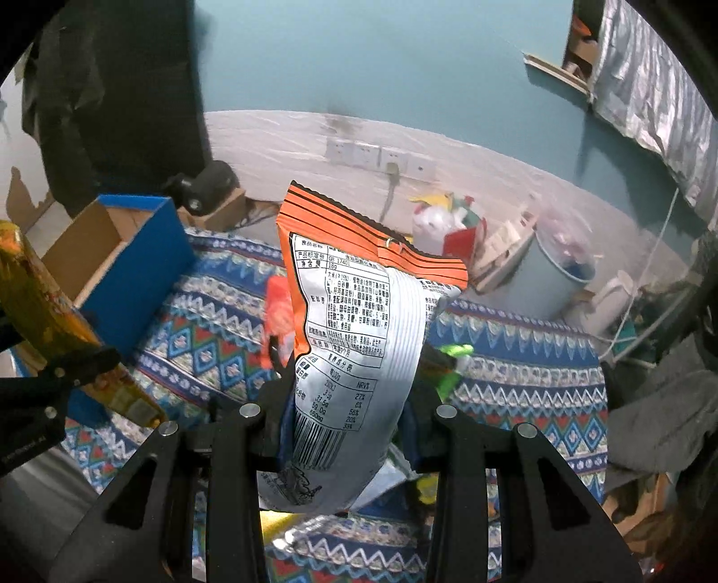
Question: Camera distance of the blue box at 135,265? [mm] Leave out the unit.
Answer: 262

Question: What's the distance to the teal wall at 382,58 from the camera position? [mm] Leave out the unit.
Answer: 537

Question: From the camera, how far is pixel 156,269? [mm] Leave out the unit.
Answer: 305

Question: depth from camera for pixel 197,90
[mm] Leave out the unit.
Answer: 695

